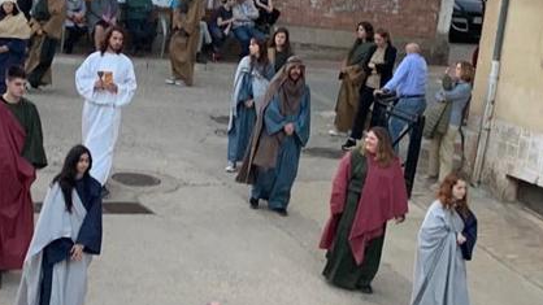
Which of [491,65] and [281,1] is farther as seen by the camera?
[281,1]

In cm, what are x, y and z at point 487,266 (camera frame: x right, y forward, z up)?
(223, 1491, -118)

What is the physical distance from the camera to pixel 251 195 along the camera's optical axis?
15589mm

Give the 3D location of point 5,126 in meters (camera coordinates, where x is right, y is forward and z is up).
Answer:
(-2.17, 11.67, 0.21)

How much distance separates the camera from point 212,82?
2290 cm

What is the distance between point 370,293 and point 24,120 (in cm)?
368

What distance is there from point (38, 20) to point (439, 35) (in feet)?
31.9

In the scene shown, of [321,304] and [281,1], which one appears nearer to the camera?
[321,304]

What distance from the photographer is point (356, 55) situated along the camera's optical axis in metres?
19.4

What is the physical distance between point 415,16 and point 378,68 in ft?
27.8

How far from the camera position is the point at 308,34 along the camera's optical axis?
86.4ft

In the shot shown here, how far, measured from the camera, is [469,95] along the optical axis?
17.5 meters

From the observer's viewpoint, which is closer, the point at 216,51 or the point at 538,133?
the point at 538,133

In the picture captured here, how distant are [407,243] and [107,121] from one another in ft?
11.1

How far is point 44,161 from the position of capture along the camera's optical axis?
1197 centimetres

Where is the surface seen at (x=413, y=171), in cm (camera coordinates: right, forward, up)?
(167, 1689, -23)

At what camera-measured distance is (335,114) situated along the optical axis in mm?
20322

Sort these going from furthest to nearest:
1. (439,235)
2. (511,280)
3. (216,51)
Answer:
(216,51) > (511,280) > (439,235)

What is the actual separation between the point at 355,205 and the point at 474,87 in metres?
5.45

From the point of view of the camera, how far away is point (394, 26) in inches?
1066

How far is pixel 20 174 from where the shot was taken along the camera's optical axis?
1179cm

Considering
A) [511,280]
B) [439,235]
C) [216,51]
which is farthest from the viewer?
[216,51]

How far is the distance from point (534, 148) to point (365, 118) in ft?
9.66
